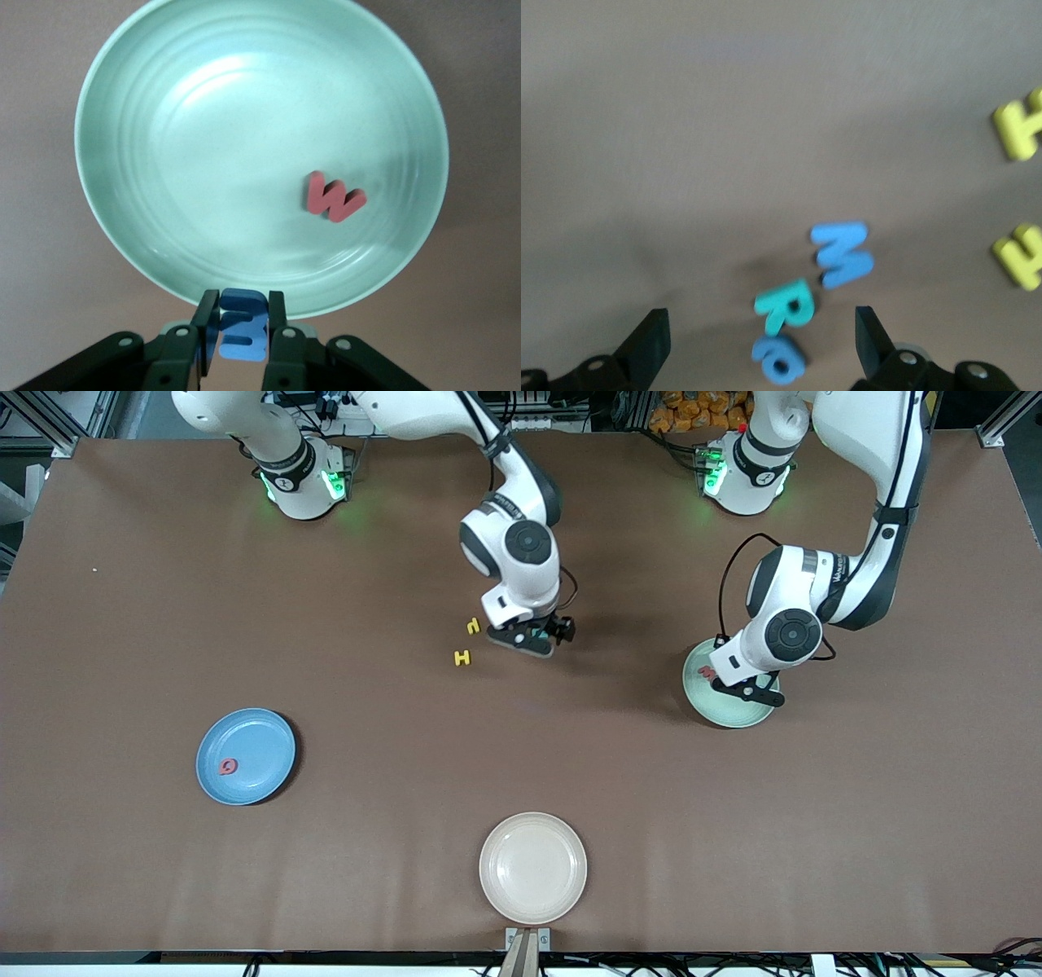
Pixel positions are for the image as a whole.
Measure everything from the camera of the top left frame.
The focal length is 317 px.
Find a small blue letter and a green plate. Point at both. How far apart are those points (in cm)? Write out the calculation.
Small blue letter: at (241, 324), depth ≈ 14.9 cm
Green plate: at (138, 244), depth ≈ 21.1 cm
Offset in the image plane ≈ 7.9 cm
Depth offset = 21.1 − 14.9 = 6.2 cm
Total distance = √(offset in the image plane² + depth offset²) = √(7.9² + 6.2²) = 10.0 cm
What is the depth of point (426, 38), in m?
0.15
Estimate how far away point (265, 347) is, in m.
0.15
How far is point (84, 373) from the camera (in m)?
0.09
